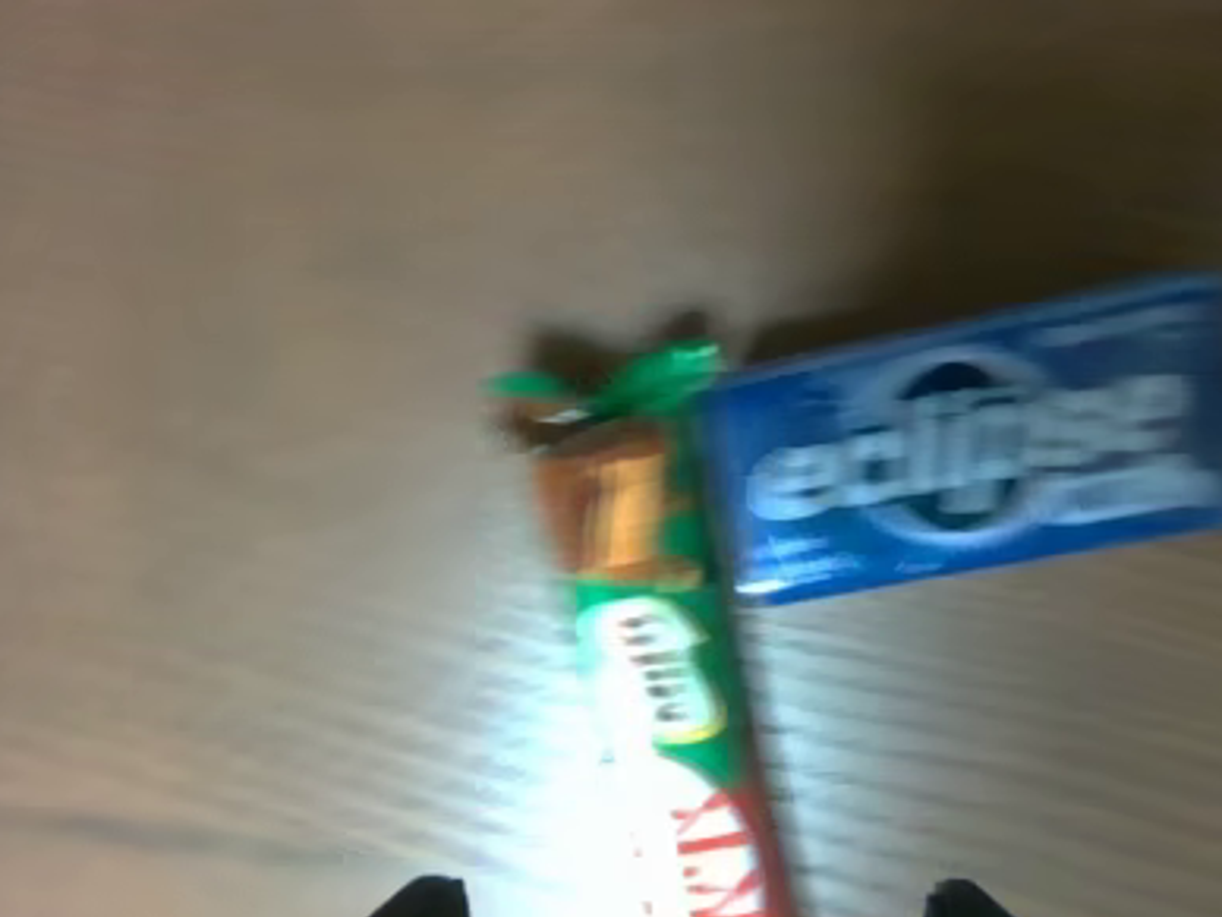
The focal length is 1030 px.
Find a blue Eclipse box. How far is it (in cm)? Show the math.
Position in the image: (1025, 436)
Opposite edges: (963, 324), (1005, 563)
Span in pixels = √((1005 - 963)² + (563 - 324)²) = 243 px
Actual span ≈ 3.7 cm
Depth = focal length · actual span / span in pixels = 1030 · 3.7 / 243 = 15.7 cm
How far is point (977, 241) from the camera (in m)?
0.170
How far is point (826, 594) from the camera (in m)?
0.165
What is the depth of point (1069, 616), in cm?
18.2
